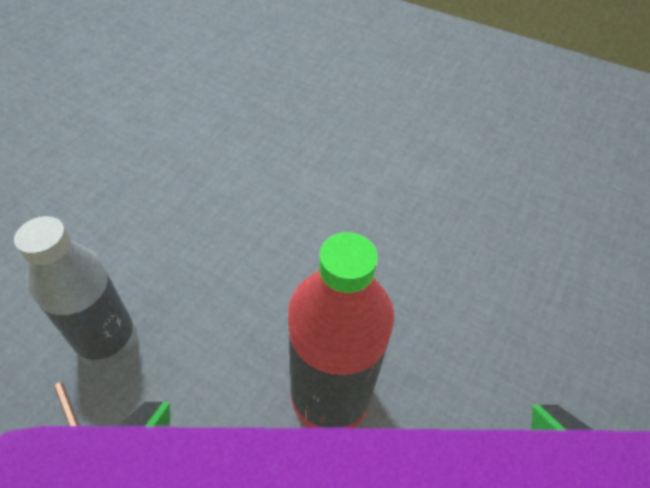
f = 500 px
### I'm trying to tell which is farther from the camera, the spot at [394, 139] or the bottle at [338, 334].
The spot at [394, 139]

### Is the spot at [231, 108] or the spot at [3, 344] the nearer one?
The spot at [3, 344]

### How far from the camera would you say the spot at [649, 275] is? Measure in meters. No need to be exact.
About 0.50 m

